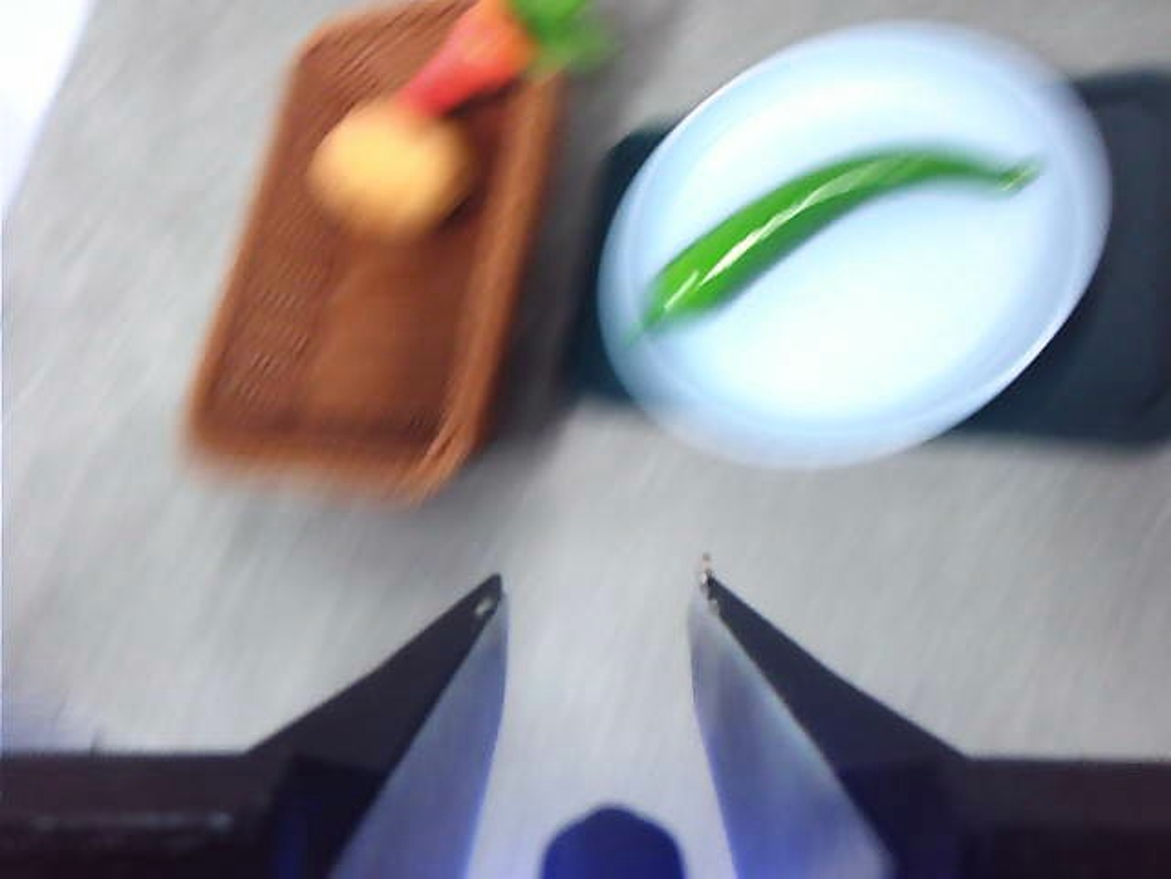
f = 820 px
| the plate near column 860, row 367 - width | 0.222m |
